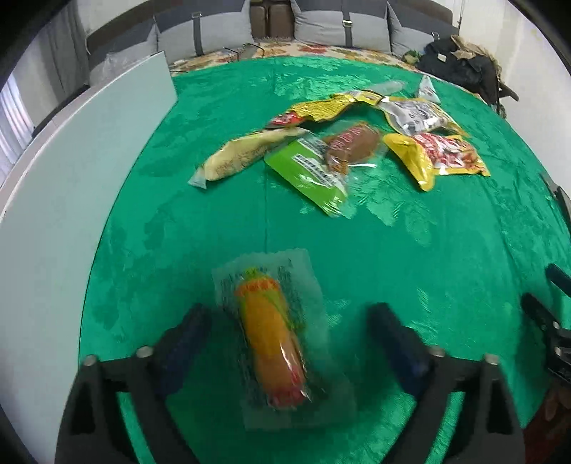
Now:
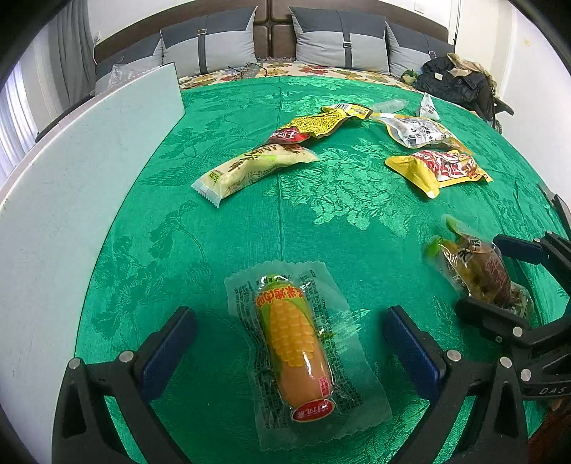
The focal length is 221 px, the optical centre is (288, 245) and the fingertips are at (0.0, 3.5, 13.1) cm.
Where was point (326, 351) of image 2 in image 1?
[299, 343]
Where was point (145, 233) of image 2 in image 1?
[139, 225]
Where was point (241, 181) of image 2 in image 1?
[231, 169]
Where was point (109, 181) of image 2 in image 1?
[103, 175]
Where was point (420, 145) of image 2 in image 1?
[419, 132]
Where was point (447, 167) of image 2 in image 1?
[446, 156]
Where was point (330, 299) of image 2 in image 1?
[307, 291]
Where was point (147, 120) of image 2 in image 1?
[138, 111]
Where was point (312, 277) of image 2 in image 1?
[292, 269]
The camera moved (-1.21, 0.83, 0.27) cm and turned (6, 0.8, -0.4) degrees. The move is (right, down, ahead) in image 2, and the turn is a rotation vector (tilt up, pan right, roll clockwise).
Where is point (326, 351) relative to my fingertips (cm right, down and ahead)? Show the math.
In image 1: (299, 343)
Lens distortion: too large to triangulate
Depth by eye ≈ 10.1 cm
Right of the camera ≈ 1.9 cm
Down from the camera ≈ 5.4 cm
Offset = (right, down, depth) - fingertips = (1.9, 5.4, 10.1) - (0.0, 3.5, 13.1) = (1.9, 1.9, -3.0) cm
Between the fingers? maybe
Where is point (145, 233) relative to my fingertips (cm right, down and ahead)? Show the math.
In image 1: (139, 225)
Lens distortion: too large to triangulate
Depth by eye ≈ 14.6 cm
Right of the camera ≈ -11.1 cm
Down from the camera ≈ -0.9 cm
Offset = (right, down, depth) - fingertips = (-11.1, -0.9, 14.6) - (0.0, 3.5, 13.1) = (-11.1, -4.4, 1.5) cm
Between the fingers? no
